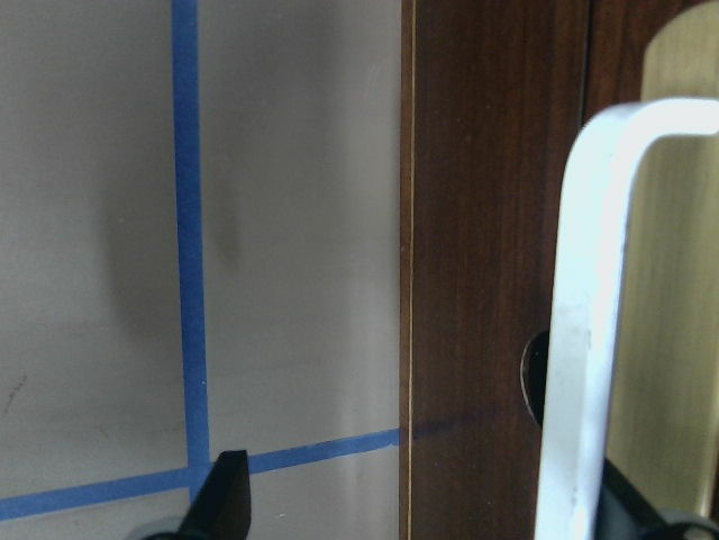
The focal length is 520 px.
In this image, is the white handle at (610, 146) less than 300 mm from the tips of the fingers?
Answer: yes
